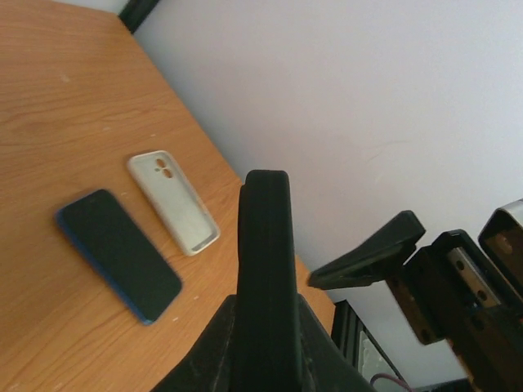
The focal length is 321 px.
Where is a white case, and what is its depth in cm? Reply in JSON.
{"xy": [173, 201], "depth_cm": 43.8}
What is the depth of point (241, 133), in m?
0.633
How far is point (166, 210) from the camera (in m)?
0.420
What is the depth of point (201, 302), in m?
0.393
